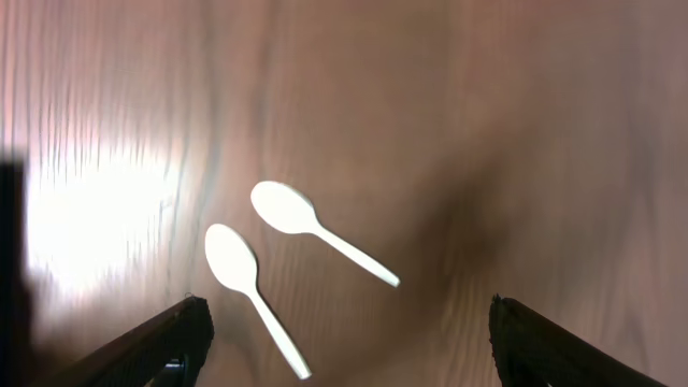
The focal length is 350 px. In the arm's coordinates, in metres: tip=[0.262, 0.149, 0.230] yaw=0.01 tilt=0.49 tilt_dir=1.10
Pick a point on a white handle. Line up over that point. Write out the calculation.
White handle: pixel (357, 256)
Going straight down, the gripper lands at: (284, 223)
Error right in the picture ≈ 0.072 m
Error up in the picture ≈ -0.034 m
Picture right, in the arm's axes = (cos(yaw), sin(yaw)) = (cos(0.01), sin(0.01)) = (1.000, 0.010)
Picture up, in the arm's axes = (-sin(yaw), cos(yaw)) = (-0.010, 1.000)
Move = error right × picture right + error up × picture up = 0.072 × (1.000, 0.010) + (-0.034) × (-0.010, 1.000) = (0.072, -0.033) m
Goal = tip + move = (0.262, 0.149) + (0.072, -0.033) = (0.334, 0.116) m
Distance to move = √(0.072² + (-0.033)²) = 0.079 m
Lined up before the move (within 0.02 m)? 0.079 ≥ 0.02, so no
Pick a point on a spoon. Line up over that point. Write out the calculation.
Spoon: pixel (283, 205)
Going straight down, the gripper lands at: (284, 223)
Error right in the picture ≈ -0.001 m
Error up in the picture ≈ 0.017 m
Picture right, in the arm's axes = (cos(yaw), sin(yaw)) = (cos(0.01), sin(0.01)) = (1.000, 0.010)
Picture up, in the arm's axes = (-sin(yaw), cos(yaw)) = (-0.010, 1.000)
Move = error right × picture right + error up × picture up = -0.001 × (1.000, 0.010) + 0.017 × (-0.010, 1.000) = (-0.001, 0.017) m
Goal = tip + move = (0.262, 0.149) + (-0.001, 0.017) = (0.261, 0.166) m
Distance to move = √((-0.001)² + 0.017²) = 0.017 m
Lined up before the move (within 0.02 m)? 0.017 < 0.02, so yes
